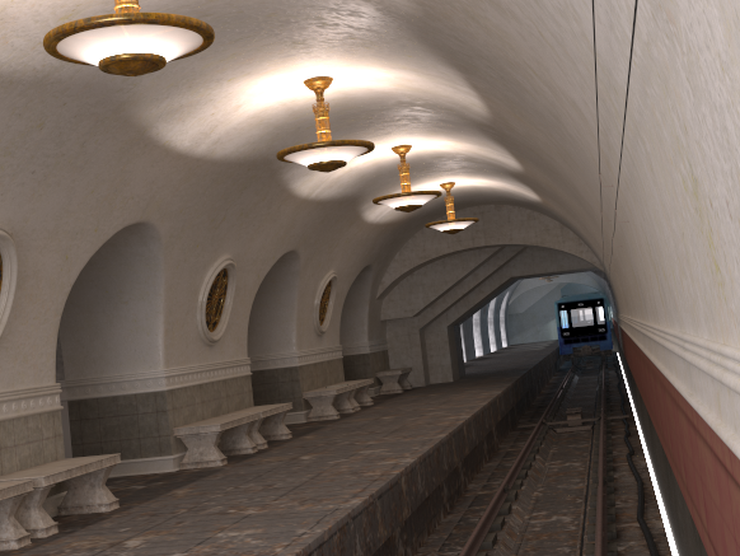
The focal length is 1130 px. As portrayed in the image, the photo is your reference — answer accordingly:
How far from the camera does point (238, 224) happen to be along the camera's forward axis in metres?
15.1

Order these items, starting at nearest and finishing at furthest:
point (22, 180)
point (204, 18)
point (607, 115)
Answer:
point (607, 115) → point (204, 18) → point (22, 180)

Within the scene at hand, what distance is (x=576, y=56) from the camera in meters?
4.63

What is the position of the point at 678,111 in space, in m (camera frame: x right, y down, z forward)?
(0.69, -0.37, 2.52)

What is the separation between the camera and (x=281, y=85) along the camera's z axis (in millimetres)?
11455

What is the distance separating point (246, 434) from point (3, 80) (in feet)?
25.0

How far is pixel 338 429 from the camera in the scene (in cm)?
1719

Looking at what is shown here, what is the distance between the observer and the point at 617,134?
468 cm

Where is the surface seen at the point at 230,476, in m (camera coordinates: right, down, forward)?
(-1.52, 2.16, 12.39)

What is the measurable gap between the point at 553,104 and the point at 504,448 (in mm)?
14574

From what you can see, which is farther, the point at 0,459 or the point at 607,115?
the point at 0,459

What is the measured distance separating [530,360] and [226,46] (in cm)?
2754

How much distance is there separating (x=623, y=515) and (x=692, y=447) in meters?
8.59

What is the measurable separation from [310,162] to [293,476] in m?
3.25

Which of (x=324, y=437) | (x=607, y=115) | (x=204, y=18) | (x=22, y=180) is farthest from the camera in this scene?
(x=324, y=437)

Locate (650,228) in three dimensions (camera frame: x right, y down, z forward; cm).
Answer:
(121, -21, 483)

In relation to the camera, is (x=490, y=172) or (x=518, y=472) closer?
(x=518, y=472)

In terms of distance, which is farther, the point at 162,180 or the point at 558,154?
the point at 162,180

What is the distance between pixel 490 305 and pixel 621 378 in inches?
632

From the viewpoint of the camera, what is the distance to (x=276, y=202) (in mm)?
15817

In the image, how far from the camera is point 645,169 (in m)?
4.08

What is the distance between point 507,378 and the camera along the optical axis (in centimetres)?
2660

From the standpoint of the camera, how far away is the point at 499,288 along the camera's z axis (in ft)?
93.4
